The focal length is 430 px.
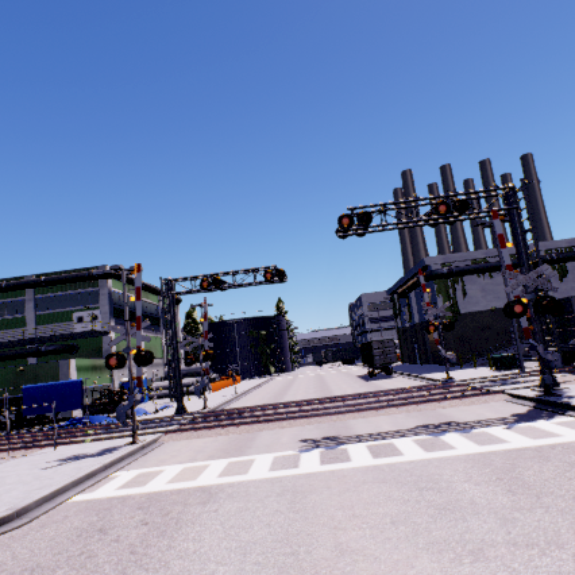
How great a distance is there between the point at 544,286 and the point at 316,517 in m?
13.7

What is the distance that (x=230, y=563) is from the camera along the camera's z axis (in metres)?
6.35

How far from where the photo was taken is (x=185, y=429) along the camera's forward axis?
1969 cm

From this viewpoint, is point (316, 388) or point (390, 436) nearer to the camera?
point (390, 436)

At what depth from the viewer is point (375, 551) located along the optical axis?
613 cm

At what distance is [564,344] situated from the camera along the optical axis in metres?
24.2

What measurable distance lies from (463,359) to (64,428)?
3375 cm

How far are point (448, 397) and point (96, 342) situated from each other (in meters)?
37.9

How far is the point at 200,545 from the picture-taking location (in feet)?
23.4

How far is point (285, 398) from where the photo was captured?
3215cm

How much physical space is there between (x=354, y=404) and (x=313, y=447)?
26.3 ft

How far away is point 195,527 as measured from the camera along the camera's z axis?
8.04 metres

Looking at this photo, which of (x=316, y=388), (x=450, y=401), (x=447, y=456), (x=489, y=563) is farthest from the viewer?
(x=316, y=388)

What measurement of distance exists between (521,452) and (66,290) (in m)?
46.8

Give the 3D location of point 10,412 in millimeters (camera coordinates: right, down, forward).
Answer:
(-23586, 10732, 36955)

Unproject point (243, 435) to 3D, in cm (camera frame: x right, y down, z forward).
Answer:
(-181, 620, 1789)

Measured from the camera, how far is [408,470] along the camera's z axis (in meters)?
9.88

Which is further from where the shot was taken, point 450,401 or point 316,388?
point 316,388

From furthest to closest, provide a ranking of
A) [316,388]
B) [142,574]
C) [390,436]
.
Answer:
[316,388] → [390,436] → [142,574]

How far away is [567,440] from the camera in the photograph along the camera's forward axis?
1064cm

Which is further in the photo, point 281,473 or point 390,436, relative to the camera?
point 390,436

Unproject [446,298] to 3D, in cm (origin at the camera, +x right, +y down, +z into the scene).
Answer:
(1527, 121, 4124)

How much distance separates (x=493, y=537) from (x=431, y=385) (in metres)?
20.4
